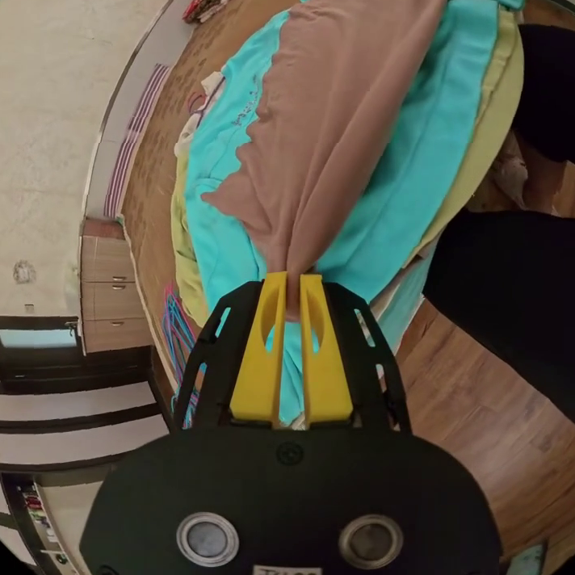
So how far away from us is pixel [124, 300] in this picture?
Around 1695 mm.

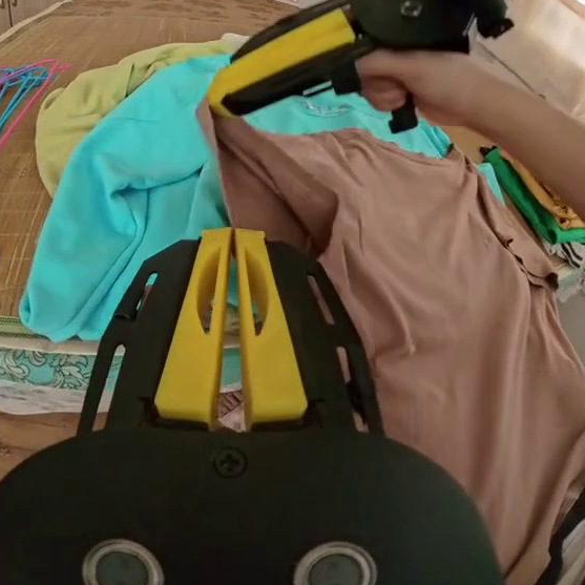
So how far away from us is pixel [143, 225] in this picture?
Around 223 mm.

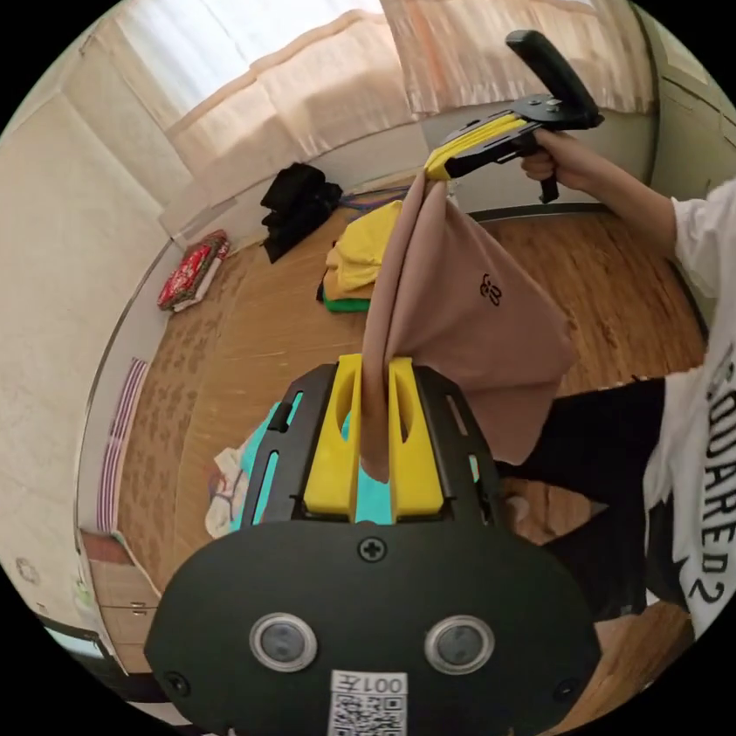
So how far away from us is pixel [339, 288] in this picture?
Around 570 mm.

